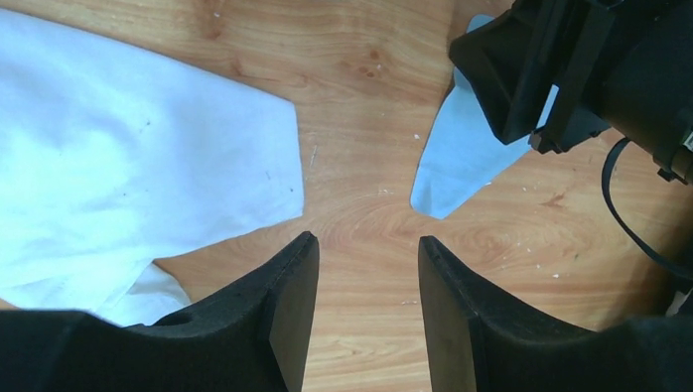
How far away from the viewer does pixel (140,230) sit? Roughly 209 millimetres from the viewpoint.
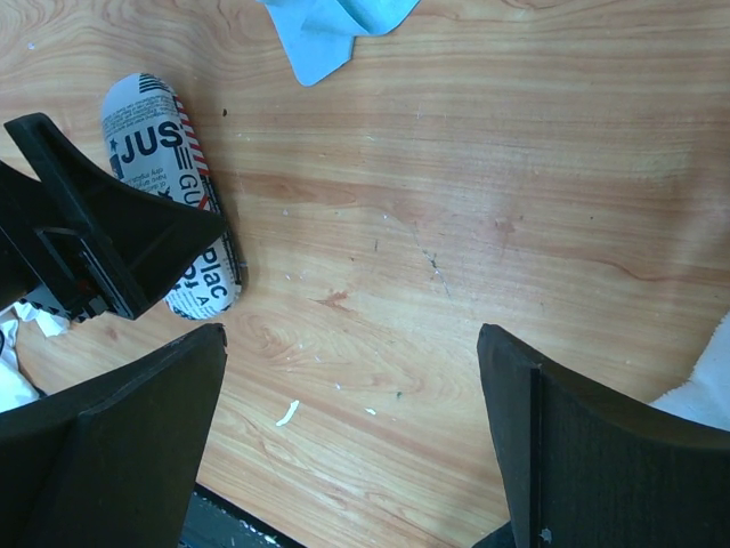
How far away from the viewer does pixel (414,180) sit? Roughly 244 millimetres from the viewpoint.
